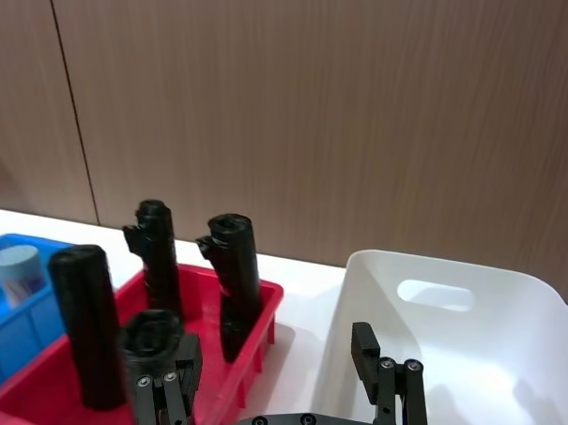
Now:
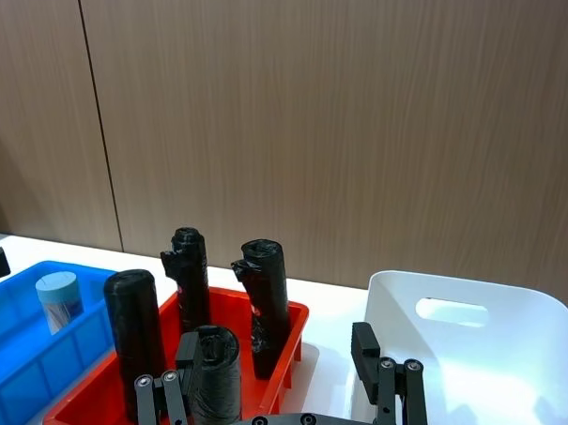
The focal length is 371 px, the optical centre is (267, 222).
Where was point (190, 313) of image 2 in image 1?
[156, 292]
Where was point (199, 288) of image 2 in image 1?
[167, 265]
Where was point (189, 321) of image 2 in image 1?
[156, 300]
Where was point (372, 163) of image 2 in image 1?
[358, 134]
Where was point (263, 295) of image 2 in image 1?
[231, 273]
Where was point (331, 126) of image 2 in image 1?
[316, 92]
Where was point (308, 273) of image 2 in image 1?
[285, 249]
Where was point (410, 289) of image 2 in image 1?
[393, 270]
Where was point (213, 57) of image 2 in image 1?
[188, 14]
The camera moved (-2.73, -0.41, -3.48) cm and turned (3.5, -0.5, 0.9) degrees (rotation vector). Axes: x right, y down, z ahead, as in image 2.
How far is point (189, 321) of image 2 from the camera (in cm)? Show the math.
Match in image 1: (156, 300)
Lens distortion: small
With the camera's turn undone = (156, 300) rotated by (-3.5, 0.5, -0.9) degrees = (159, 326)
Parallax in x = 159 − 189 = -30 px
Pixels from centre = 159 − 267 = -108 px
Depth = (focal length × move right − pixels from centre × move ahead) ÷ parallax = (371 × (-2.73) − (-108) × (-3.48)) ÷ (-30) = (-1012.83 − 375.84) ÷ (-30) = -1388.67 ÷ (-30) = 46.3 cm
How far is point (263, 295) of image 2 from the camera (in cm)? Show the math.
Match in image 1: (231, 273)
Lens distortion: small
With the camera's turn undone = (231, 273) rotated by (-3.5, 0.5, -0.9) degrees = (235, 297)
Parallax in x = 235 − 263 = -28 px
Pixels from centre = 235 − 267 = -32 px
Depth = (focal length × move right − pixels from centre × move ahead) ÷ parallax = (371 × (-2.73) − (-32) × (-3.48)) ÷ (-28) = (-1012.83 − 111.36) ÷ (-28) = -1124.19 ÷ (-28) = 40.1 cm
